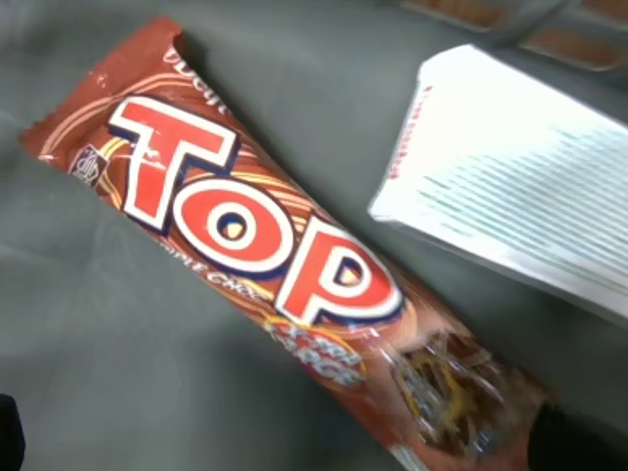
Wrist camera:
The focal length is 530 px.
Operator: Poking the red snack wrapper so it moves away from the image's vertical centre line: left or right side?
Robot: Right.
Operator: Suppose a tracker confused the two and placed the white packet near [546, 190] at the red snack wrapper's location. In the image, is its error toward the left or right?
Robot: Left.
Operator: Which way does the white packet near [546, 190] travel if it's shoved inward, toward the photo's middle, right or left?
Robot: Left.
